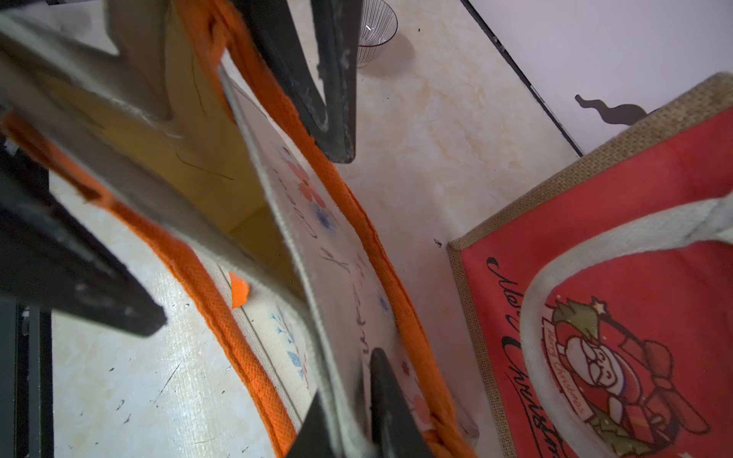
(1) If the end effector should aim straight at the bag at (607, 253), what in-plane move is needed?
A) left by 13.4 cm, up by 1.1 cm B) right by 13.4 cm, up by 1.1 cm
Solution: B) right by 13.4 cm, up by 1.1 cm
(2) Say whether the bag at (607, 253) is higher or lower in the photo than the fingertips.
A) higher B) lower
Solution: A) higher
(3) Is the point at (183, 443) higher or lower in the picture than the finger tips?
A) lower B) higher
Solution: A) lower
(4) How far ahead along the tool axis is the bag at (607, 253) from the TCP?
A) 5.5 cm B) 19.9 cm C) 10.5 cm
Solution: A) 5.5 cm
